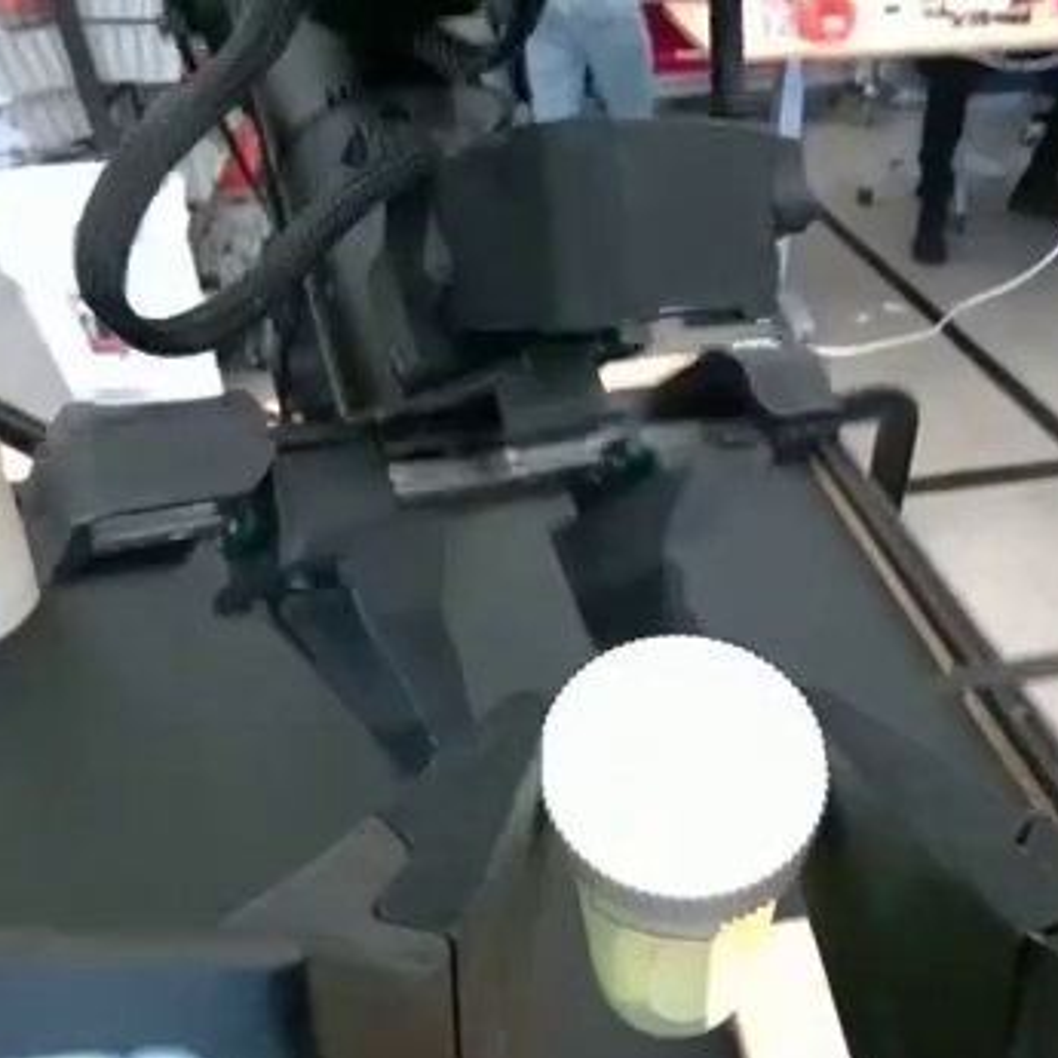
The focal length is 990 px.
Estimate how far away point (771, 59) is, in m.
2.279
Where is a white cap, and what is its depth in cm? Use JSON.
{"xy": [679, 734], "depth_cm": 9.2}
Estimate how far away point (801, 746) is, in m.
0.092
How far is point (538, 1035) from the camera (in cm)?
43.4
